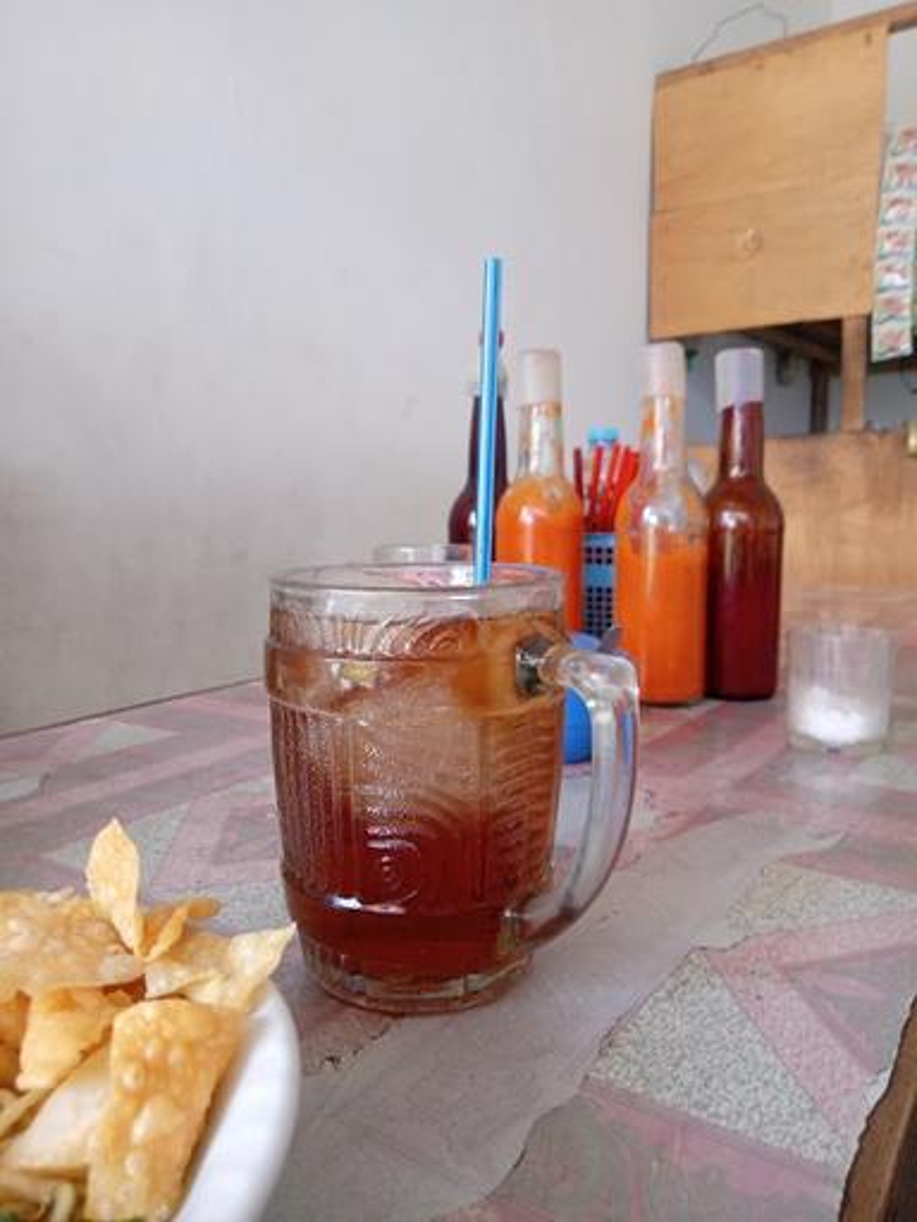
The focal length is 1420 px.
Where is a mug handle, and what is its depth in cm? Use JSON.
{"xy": [607, 774], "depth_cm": 42.2}
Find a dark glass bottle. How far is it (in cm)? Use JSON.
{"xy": [743, 540], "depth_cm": 82.8}
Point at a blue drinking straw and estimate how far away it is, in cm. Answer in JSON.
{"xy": [488, 421], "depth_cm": 47.6}
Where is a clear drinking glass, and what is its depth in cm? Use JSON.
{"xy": [433, 774], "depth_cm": 43.1}
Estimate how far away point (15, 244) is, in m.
1.175
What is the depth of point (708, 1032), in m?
0.427
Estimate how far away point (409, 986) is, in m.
0.435
